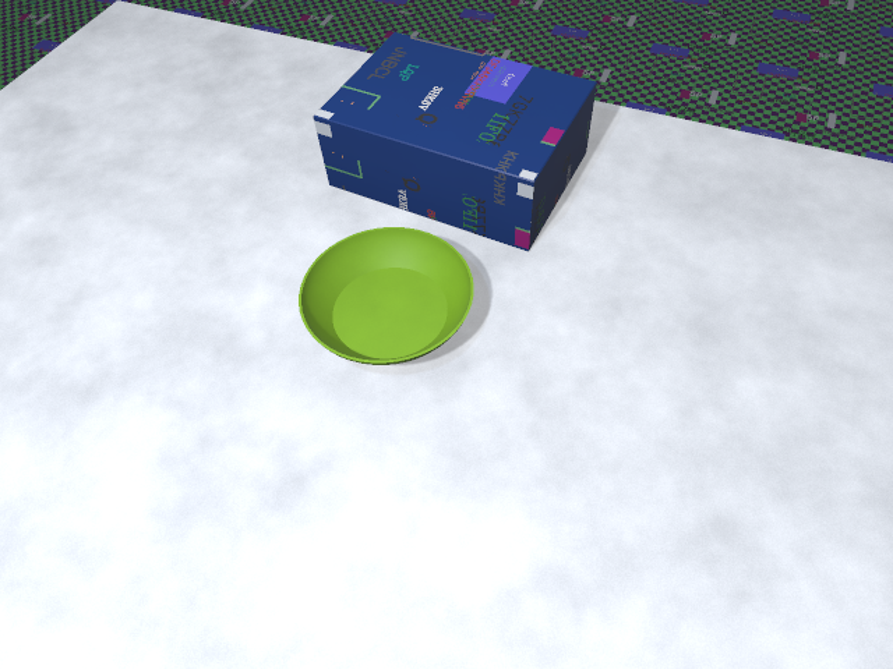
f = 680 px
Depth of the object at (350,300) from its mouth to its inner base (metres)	0.021
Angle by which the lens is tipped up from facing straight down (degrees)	36
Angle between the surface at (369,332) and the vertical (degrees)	90
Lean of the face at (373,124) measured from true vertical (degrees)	89
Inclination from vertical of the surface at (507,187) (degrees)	0
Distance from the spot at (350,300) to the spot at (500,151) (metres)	0.137
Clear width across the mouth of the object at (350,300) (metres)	0.105
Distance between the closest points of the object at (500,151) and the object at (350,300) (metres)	0.036
